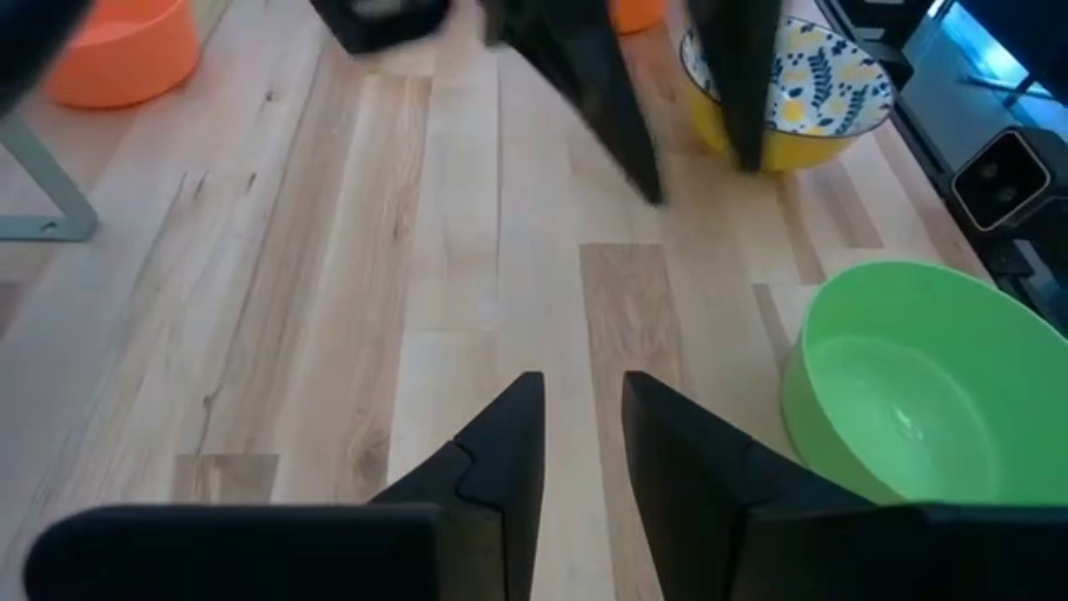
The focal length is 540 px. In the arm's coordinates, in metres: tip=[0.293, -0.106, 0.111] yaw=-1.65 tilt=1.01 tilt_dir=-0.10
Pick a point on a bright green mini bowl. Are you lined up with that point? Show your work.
Bright green mini bowl: at (925, 386)
Going straight down, the gripper lands at: (553, 549)
Gap right in the image ≈ 0.176 m
Gap up in the image ≈ 0.072 m
Image right, in the arm's axes = (cos(yaw), sin(yaw)) = (cos(-1.65), sin(-1.65)) = (-0.079, -0.997)
Image up, in the arm's axes = (-sin(yaw), cos(yaw)) = (0.997, -0.079)
Move = gap right × image right + gap up × image up = 0.176 × (-0.079, -0.997) + 0.072 × (0.997, -0.079) = (0.058, -0.181) m
Goal = tip + move = (0.293, -0.106) + (0.058, -0.181) = (0.351, -0.287) m
Distance to move = √(0.058² + (-0.181)²) = 0.190 m
Lined up (within 0.02 m)? 0.190 ≥ 0.02, so no
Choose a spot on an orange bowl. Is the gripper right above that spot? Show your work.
Orange bowl: at (130, 55)
Going straight down, the gripper lands at: (553, 549)
Gap right in the image ≈ -0.238 m
Gap up in the image ≈ 0.242 m
Image right, in the arm's axes = (cos(yaw), sin(yaw)) = (cos(-1.65), sin(-1.65)) = (-0.079, -0.997)
Image up, in the arm's axes = (-sin(yaw), cos(yaw)) = (0.997, -0.079)
Move = gap right × image right + gap up × image up = -0.238 × (-0.079, -0.997) + 0.242 × (0.997, -0.079) = (0.260, 0.218) m
Goal = tip + move = (0.293, -0.106) + (0.260, 0.218) = (0.553, 0.112) m
Distance to move = √(0.260² + 0.218²) = 0.339 m
Lined up (within 0.02 m)? 0.339 ≥ 0.02, so no
